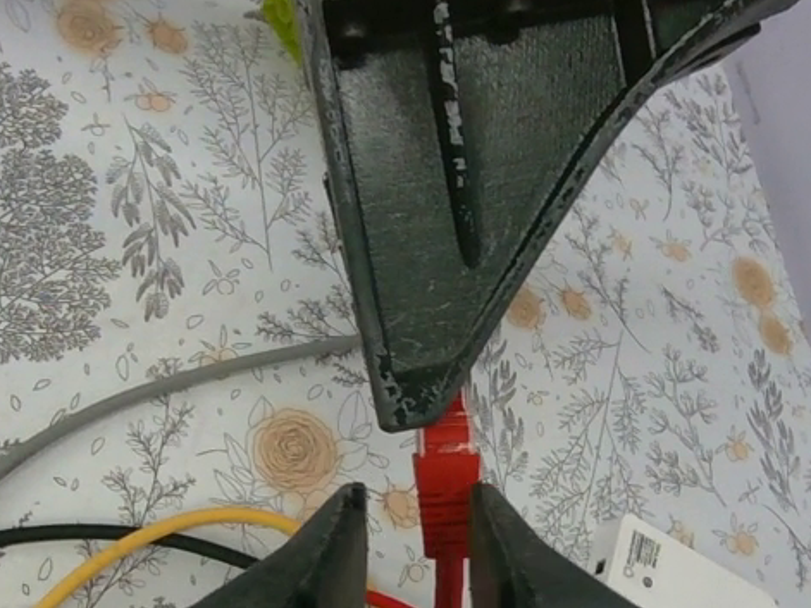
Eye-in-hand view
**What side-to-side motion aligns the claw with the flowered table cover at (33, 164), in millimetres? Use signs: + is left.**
173

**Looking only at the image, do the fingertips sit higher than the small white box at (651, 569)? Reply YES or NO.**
YES

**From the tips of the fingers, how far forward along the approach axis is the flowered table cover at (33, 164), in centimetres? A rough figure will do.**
22

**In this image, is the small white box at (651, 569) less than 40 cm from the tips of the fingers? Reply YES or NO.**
YES

